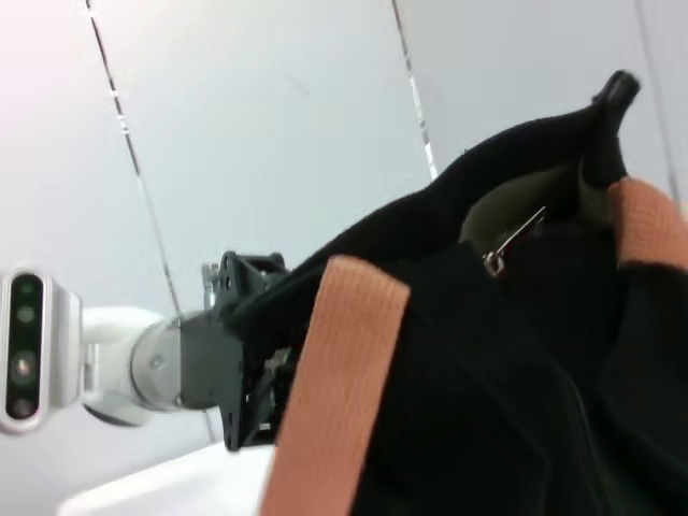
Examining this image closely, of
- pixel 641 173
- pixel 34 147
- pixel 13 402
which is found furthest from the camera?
pixel 34 147

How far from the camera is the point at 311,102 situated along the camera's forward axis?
2.890 ft

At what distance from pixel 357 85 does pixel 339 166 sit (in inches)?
4.52

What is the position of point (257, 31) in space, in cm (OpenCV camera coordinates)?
(-12.2, -29.7, 85.4)

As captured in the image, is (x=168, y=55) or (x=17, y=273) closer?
(x=17, y=273)

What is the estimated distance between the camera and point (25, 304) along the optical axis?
0.366 meters

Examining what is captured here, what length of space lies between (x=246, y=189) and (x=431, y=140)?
0.280 metres

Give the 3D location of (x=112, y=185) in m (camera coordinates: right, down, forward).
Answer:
(-0.292, -0.091, 0.800)

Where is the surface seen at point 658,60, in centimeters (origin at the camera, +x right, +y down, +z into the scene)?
(26.9, -17.5, 57.6)

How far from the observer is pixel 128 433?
0.816 meters

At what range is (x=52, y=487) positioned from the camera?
0.787 metres

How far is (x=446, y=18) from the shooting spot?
833mm

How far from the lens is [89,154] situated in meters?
0.791

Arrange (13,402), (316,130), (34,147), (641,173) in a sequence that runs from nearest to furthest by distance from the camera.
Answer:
(13,402)
(641,173)
(34,147)
(316,130)

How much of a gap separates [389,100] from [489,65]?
17.6 cm

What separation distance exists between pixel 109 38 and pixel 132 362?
531mm

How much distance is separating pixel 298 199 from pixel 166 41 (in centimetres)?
25.5

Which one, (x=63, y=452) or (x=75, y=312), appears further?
(x=63, y=452)

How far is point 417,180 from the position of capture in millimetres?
939

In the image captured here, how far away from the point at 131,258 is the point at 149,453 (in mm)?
246

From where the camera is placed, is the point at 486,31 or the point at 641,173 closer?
the point at 641,173

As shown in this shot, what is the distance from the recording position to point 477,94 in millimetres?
819

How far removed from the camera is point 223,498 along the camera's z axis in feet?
2.204
